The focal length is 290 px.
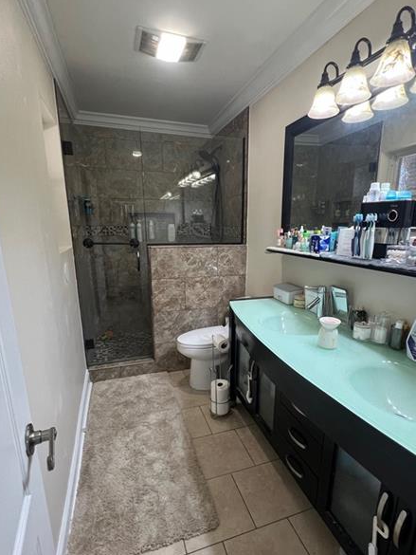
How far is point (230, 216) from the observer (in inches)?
114

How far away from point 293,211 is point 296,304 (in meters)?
0.63

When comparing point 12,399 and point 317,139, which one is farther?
point 317,139

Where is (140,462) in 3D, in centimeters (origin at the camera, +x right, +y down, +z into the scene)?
(-40, 110, 163)

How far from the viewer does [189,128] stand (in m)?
3.18

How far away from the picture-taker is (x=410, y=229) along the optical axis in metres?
1.17

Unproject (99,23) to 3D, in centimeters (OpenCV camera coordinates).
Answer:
(-59, -137, 171)

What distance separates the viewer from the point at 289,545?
1176 mm

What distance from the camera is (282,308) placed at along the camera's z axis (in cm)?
189

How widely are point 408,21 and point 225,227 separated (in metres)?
1.89

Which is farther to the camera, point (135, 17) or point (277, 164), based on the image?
point (277, 164)

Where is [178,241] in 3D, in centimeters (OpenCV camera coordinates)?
(-27, -33, 280)

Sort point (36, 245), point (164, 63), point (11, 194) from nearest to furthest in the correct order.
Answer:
point (11, 194) → point (36, 245) → point (164, 63)

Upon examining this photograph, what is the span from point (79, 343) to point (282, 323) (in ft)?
5.18

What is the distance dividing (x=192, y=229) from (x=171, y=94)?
1.13 m

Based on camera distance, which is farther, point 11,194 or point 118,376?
point 118,376

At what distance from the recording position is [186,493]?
4.68 feet

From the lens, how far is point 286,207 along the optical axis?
2.04 m

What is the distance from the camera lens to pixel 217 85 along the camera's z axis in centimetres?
235

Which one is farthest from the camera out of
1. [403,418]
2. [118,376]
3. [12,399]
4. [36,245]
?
[118,376]

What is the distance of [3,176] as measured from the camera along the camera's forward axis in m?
1.00

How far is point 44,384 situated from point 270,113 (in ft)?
7.36

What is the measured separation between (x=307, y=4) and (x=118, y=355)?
2.76m
